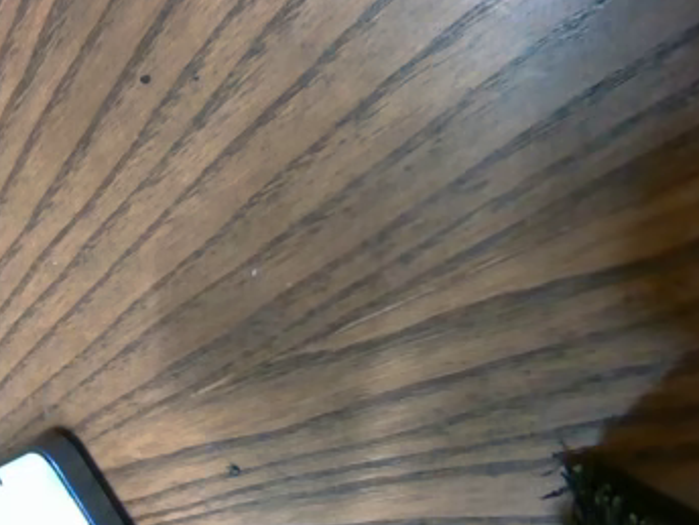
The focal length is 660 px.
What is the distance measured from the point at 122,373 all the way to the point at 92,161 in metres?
0.050

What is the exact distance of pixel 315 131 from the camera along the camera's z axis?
102 mm

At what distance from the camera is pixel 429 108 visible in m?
0.093

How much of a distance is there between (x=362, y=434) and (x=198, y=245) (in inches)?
1.81

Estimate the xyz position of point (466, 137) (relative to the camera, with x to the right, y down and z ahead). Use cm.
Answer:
(1.6, -1.7, 9.2)

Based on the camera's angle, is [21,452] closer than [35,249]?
No

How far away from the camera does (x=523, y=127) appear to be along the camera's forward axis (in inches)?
3.48

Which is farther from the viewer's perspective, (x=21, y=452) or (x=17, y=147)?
(x=21, y=452)

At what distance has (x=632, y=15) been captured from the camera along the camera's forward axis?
0.258 feet

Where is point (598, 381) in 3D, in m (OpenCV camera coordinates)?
(0.034, 0.016, 0.096)

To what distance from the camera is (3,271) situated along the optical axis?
15.7 centimetres

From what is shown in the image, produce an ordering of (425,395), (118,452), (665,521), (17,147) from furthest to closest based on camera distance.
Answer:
(118,452)
(17,147)
(425,395)
(665,521)

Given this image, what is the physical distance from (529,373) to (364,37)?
0.177 feet

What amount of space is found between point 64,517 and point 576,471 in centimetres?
13.2

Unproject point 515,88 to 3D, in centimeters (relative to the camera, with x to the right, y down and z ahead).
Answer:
(2.1, -2.2, 8.7)

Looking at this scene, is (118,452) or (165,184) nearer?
(165,184)

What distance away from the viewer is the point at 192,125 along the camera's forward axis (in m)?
0.113

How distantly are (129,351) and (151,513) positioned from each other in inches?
1.89

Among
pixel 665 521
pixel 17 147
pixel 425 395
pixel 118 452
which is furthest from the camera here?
pixel 118 452

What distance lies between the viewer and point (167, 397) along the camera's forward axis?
0.470ft

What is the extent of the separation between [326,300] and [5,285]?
0.313ft

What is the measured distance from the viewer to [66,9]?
11.7 centimetres

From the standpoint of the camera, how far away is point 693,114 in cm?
8.0
